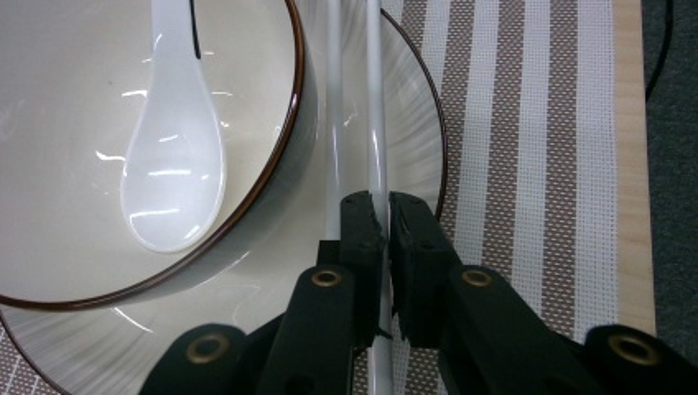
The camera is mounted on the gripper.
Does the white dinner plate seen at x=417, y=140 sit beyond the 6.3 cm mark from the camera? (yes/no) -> Yes.
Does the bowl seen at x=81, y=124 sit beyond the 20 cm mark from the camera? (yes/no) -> No.
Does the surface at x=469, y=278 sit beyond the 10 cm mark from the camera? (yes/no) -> No.
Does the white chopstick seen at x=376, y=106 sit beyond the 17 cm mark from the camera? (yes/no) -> No.
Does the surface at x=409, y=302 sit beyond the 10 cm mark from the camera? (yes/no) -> No.
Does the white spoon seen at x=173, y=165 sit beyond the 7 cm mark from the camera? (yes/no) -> Yes.
